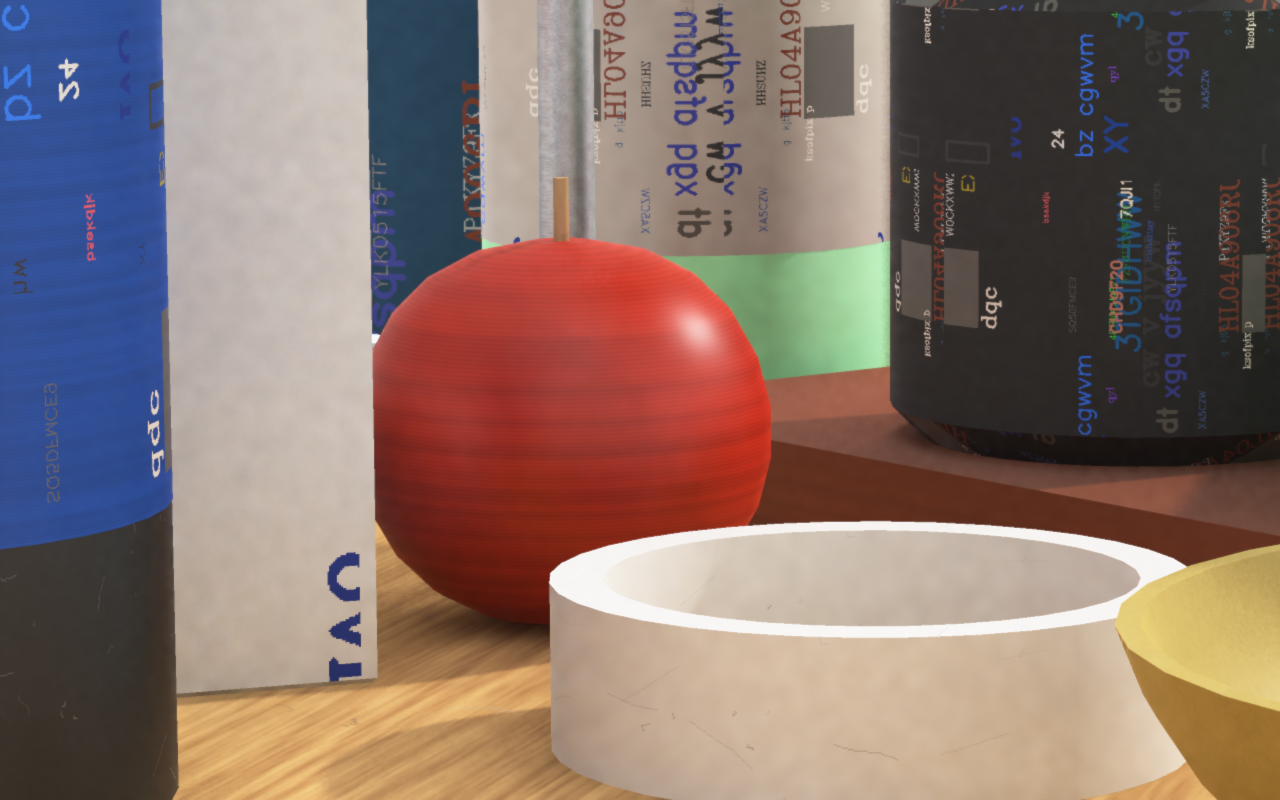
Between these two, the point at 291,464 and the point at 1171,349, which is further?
the point at 1171,349

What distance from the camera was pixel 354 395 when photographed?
0.689 meters

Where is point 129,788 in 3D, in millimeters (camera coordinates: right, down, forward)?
(-67, 51, 605)

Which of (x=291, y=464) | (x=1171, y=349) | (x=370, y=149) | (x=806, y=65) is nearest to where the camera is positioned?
(x=291, y=464)

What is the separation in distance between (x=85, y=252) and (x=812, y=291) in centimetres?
34.7

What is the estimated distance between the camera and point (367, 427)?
690 mm

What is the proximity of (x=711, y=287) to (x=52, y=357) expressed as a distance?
1.113 ft

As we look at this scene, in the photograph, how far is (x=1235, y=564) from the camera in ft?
1.880

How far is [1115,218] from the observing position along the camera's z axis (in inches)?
30.66

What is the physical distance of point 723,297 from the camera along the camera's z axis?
0.913 metres

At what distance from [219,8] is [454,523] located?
9.3 cm

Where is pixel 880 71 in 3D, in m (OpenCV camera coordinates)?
(0.049, -0.067, 0.929)

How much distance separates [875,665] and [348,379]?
0.119m

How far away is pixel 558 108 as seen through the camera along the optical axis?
86.1 cm

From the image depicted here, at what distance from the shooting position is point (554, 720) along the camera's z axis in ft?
2.116

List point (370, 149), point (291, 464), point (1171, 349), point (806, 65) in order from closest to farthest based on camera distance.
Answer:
point (291, 464) < point (1171, 349) < point (806, 65) < point (370, 149)

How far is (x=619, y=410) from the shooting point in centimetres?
70.9

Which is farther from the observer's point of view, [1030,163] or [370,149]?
[370,149]

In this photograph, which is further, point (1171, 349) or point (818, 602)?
point (1171, 349)

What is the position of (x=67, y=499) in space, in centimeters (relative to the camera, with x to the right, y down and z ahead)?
(-7.4, 1.3, 59.0)

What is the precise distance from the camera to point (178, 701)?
0.684 metres

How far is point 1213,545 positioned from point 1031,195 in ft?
0.265

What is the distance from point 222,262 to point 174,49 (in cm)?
3.2
